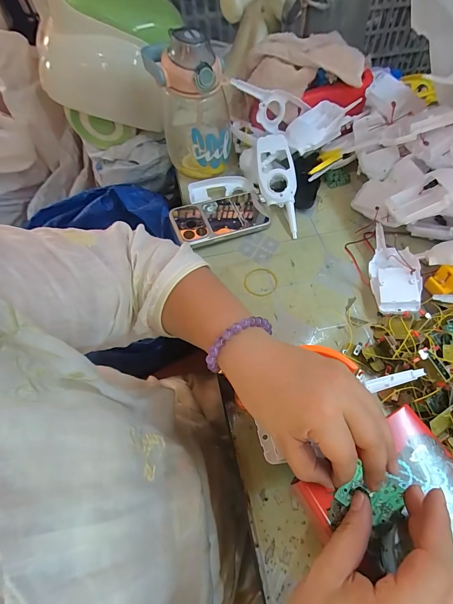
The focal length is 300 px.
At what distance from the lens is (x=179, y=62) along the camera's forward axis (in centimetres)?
44.7

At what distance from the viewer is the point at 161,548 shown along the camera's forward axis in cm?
23.3

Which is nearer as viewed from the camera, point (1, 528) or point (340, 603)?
point (340, 603)

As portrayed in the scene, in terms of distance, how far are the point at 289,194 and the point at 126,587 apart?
0.49 meters

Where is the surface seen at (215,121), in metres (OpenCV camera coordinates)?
(-0.007, -0.353, 0.651)

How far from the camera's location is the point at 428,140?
1.399 feet

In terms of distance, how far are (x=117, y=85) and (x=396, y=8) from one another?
3.055ft

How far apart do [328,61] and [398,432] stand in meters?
0.56

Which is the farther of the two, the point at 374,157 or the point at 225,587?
the point at 374,157

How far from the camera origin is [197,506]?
11.17 inches

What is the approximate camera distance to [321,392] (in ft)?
0.57

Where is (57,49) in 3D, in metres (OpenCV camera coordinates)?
(-0.290, -0.445, 0.640)

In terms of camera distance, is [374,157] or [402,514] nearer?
[402,514]

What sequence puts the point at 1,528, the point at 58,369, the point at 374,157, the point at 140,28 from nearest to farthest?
the point at 1,528
the point at 58,369
the point at 374,157
the point at 140,28

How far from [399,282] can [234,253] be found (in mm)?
240

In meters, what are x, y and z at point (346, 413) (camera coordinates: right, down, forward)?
(0.077, 0.071, 0.168)

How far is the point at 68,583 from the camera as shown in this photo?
0.564 ft

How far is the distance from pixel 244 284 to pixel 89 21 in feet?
1.68

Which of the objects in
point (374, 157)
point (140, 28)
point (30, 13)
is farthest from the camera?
point (30, 13)

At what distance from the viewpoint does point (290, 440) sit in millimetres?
189

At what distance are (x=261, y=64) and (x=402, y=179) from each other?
0.29 metres

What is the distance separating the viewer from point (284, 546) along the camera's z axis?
0.25 m

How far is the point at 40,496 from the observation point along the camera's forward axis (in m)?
0.18
